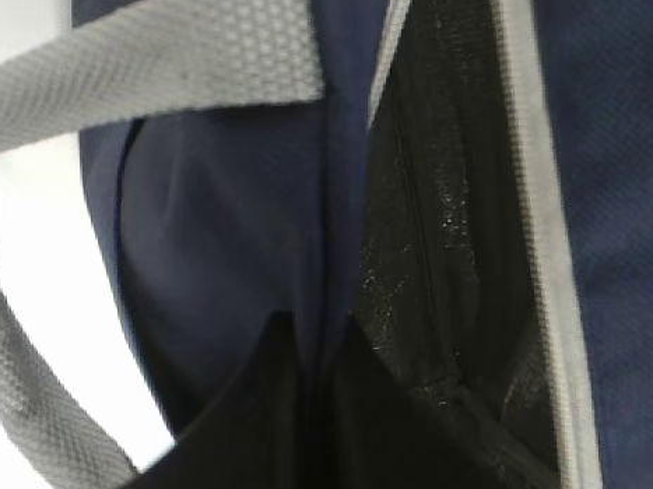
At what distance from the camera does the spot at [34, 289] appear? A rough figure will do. about 32 cm
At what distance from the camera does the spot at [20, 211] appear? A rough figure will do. about 31 cm
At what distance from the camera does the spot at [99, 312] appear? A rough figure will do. about 33 cm
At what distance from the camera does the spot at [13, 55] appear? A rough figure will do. about 30 cm
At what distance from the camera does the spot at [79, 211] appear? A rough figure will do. about 32 cm
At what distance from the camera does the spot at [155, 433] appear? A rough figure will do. about 34 cm
